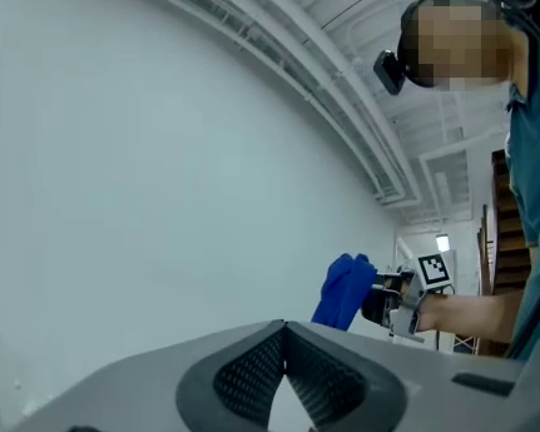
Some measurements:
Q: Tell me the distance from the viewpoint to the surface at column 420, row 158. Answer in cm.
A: ~170.5 cm
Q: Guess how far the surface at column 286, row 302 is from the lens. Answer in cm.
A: ~103.3 cm
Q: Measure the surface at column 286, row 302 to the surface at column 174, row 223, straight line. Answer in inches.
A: ~29.0 in
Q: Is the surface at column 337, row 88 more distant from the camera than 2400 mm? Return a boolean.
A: false
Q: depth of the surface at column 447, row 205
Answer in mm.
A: ~1736 mm
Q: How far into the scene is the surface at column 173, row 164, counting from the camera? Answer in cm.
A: ~79.8 cm
